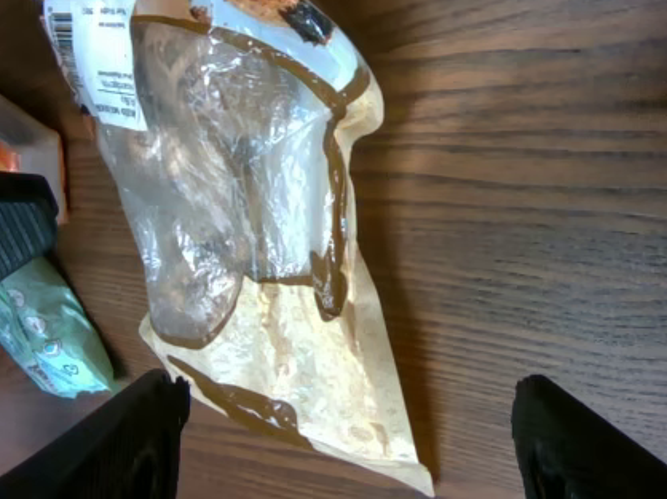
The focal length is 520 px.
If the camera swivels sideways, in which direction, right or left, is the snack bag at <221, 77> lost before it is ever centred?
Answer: Right.
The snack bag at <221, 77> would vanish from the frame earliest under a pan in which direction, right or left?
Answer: Right.
